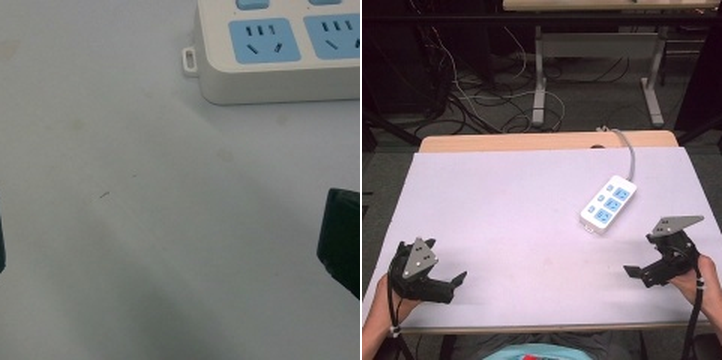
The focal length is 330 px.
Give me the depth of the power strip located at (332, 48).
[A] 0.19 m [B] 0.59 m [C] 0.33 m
[A]
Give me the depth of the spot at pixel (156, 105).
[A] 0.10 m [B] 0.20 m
[B]
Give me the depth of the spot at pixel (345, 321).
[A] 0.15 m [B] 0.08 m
[A]
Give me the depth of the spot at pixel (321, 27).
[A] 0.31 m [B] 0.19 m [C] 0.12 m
[B]
